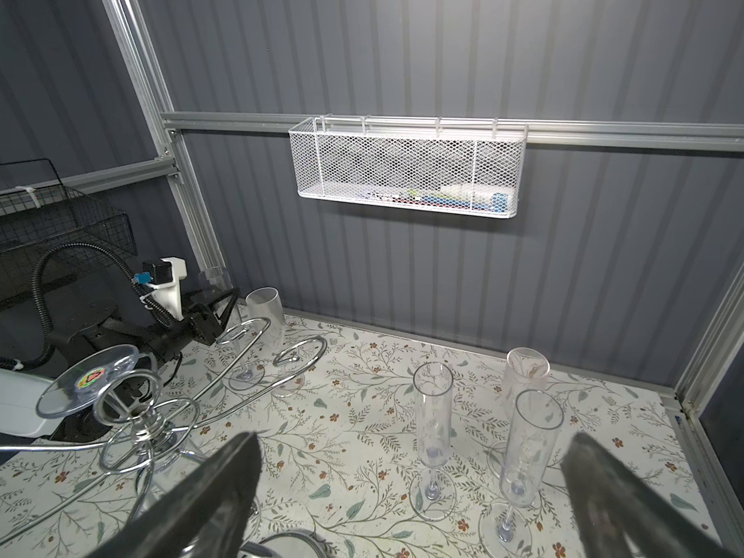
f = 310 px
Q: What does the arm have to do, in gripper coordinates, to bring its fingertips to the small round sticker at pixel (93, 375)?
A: Left 27.3 cm, then down 10.8 cm, then forward 14.4 cm
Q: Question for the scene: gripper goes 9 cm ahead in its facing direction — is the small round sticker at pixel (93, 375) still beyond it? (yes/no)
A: Yes
